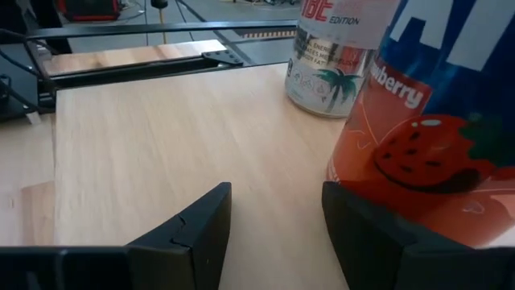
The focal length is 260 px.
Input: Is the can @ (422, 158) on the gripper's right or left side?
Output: right
